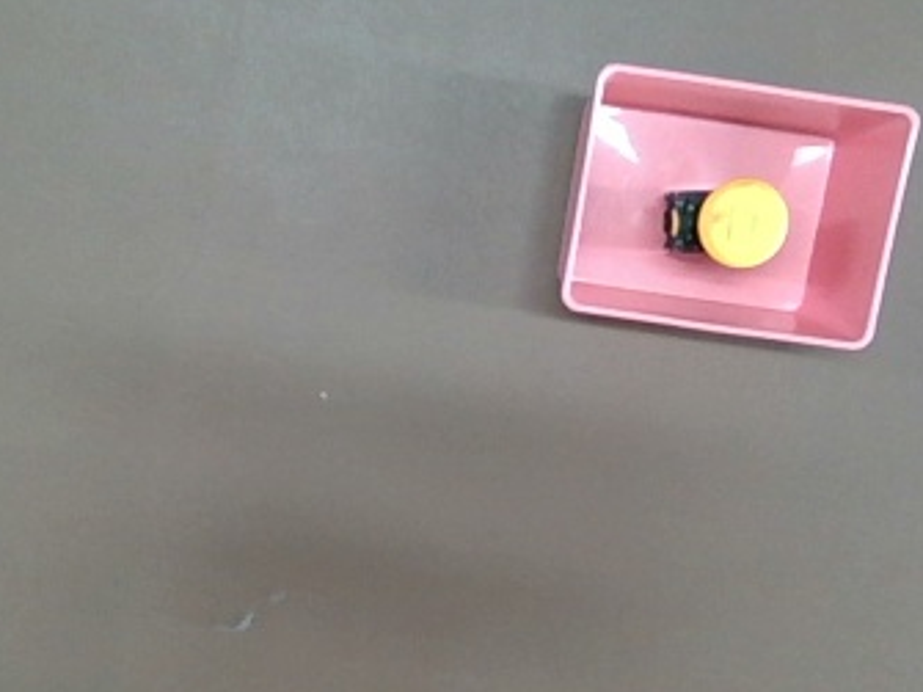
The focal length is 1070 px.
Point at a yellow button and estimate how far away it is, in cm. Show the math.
Location: (742, 224)
Endpoints: (698, 223), (789, 223)
Apparent size = 789 − 698 = 91 px
True size ≈ 4.0 cm
Depth = focal length × true size ÷ apparent size = 1070 × 4.0 ÷ 91 = 47.0 cm
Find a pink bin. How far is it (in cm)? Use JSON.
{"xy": [662, 128], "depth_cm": 53.5}
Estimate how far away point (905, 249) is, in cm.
54.5
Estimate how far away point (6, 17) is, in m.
0.525
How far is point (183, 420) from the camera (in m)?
0.565
